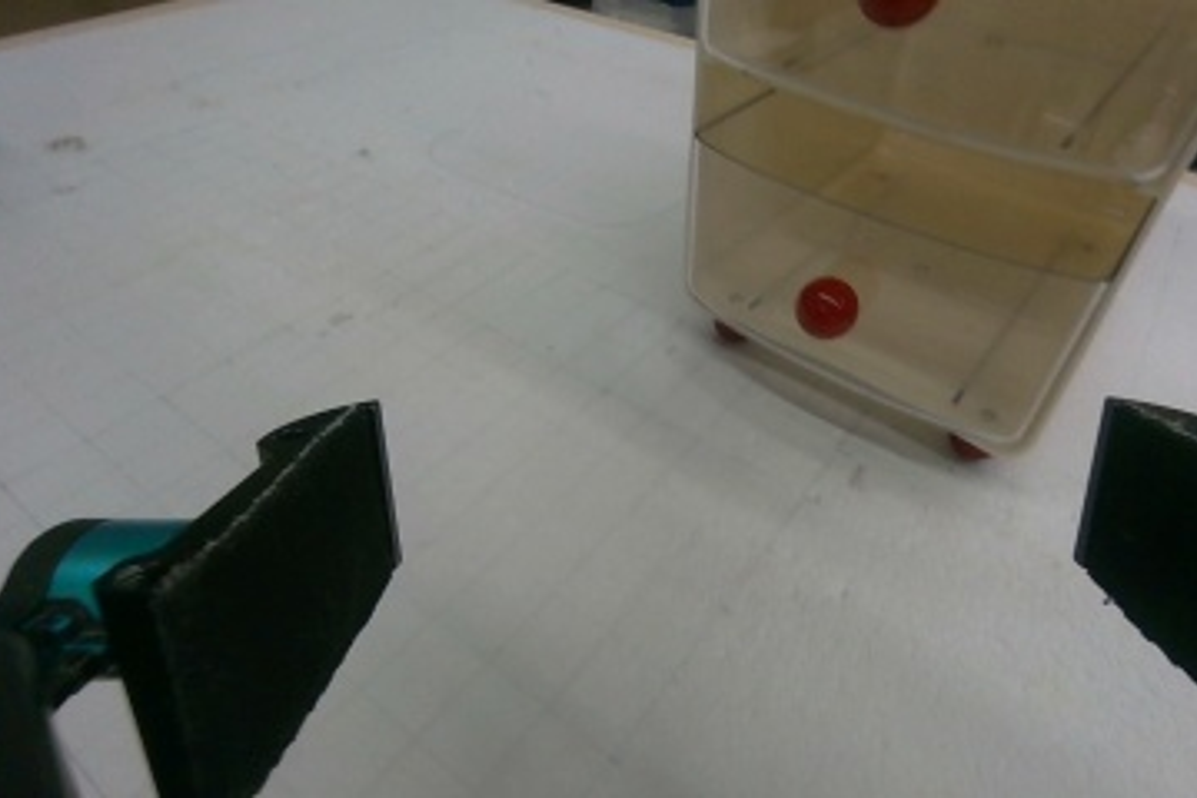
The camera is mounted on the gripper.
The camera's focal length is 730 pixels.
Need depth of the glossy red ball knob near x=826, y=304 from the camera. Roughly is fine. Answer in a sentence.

The glossy red ball knob near x=826, y=304 sits about 0.19 m away.

